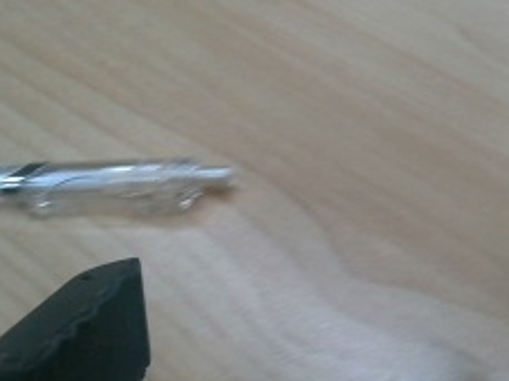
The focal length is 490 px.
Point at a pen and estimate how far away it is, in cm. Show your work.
Pixel: (158, 187)
Edge pixels: (34, 164), (35, 213)
Size in the image = √((35 - 34)² + (213 - 164)²) = 49 px
Real size ≈ 1.4 cm
Distance from the camera = focal length · real size / size in the image = 490 · 1.4 / 49 = 14.0 cm
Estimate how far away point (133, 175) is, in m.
0.140
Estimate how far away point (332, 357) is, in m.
0.127
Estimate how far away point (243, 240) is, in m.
0.141
